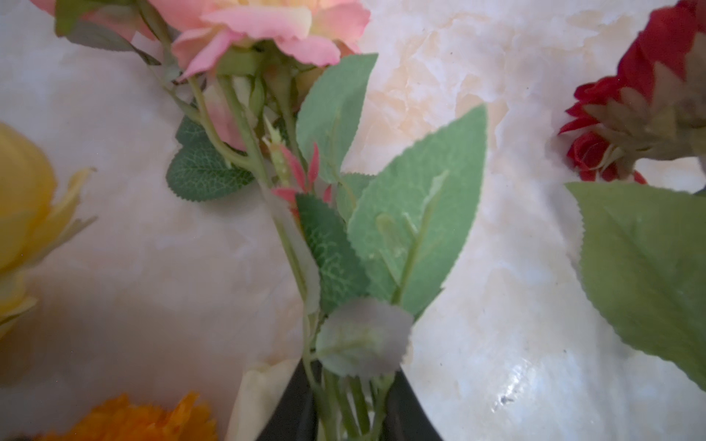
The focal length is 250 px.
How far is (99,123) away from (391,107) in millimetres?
141

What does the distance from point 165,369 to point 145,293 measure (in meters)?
0.030

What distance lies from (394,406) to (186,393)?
83mm

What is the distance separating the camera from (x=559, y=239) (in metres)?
0.125

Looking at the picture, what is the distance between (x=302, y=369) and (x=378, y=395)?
0.024 m

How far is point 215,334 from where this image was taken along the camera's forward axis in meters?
0.101

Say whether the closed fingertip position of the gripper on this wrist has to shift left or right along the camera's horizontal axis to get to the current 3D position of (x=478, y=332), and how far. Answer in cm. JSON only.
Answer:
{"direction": "right", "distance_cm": 5.8}

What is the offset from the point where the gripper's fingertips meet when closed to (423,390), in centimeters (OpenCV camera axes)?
(3.1, 1.8, 0.9)

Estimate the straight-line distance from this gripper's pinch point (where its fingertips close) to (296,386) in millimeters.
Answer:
29

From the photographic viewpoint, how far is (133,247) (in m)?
0.105

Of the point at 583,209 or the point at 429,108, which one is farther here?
the point at 429,108

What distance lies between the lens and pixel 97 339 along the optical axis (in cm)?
9.7

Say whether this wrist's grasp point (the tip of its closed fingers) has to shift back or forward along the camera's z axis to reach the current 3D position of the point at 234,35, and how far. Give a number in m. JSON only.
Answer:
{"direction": "back", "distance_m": 0.020}

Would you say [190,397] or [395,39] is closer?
[190,397]

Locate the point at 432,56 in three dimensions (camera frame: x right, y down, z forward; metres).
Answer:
(0.048, -0.086, 0.142)

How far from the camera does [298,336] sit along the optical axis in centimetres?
10.3

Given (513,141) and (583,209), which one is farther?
(513,141)

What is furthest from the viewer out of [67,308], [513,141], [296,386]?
[513,141]

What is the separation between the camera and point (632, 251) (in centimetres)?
9.8

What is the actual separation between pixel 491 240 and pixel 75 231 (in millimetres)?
187

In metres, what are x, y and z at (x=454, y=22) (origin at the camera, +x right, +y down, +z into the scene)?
(0.063, -0.109, 0.149)

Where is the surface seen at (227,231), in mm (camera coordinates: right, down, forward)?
(-55, 7, 110)

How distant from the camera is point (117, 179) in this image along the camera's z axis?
11.1 cm

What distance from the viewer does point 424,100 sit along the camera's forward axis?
135 mm

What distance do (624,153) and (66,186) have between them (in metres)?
0.264

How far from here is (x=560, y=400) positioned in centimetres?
10.9

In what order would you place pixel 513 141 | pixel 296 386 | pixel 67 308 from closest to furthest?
pixel 296 386 < pixel 67 308 < pixel 513 141
